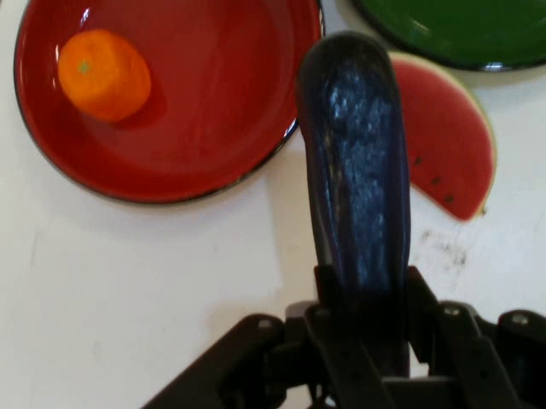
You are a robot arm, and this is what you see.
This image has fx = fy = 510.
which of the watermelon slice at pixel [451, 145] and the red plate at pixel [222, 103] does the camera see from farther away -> red plate
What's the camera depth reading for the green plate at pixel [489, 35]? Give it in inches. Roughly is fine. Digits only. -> 15
